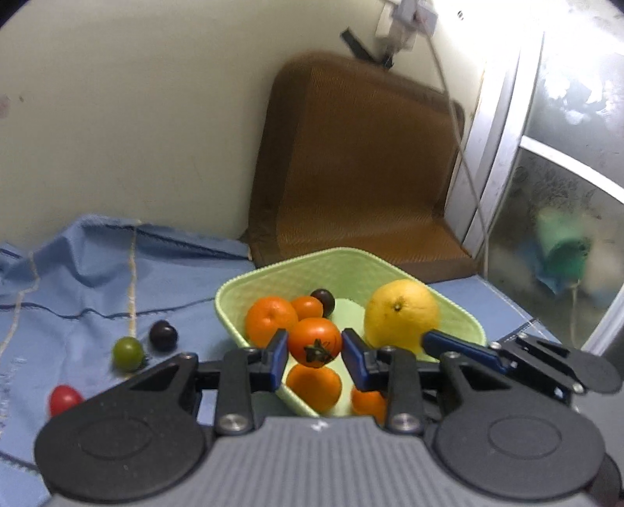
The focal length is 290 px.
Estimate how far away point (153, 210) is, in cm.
30.1
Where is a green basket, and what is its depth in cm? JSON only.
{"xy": [351, 273], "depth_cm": 29.5}
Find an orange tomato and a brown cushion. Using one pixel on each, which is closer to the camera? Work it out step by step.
Orange tomato: pixel (315, 340), depth: about 13.5 cm
Brown cushion: pixel (356, 157), depth: about 36.4 cm
Comparison: 13.5 < 36.4
Answer: orange tomato
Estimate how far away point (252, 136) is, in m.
0.310
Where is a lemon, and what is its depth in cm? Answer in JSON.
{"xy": [401, 310], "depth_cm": 20.7}
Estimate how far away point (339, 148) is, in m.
0.344
